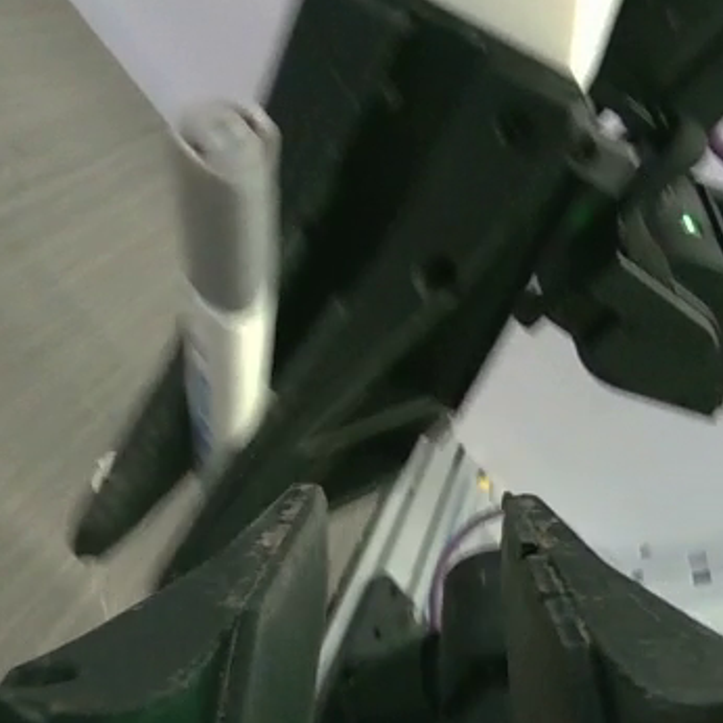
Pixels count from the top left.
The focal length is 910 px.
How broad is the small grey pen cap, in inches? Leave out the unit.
0.5
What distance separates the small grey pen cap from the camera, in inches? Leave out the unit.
4.1
